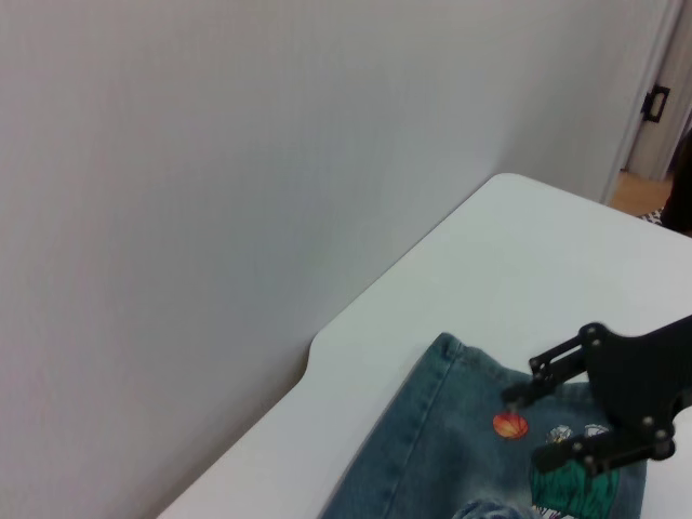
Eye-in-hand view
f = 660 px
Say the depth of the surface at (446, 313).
62.5 cm

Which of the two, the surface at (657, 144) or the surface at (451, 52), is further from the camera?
The surface at (657, 144)

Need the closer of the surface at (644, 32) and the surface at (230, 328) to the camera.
The surface at (230, 328)

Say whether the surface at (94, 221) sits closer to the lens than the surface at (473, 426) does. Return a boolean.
True

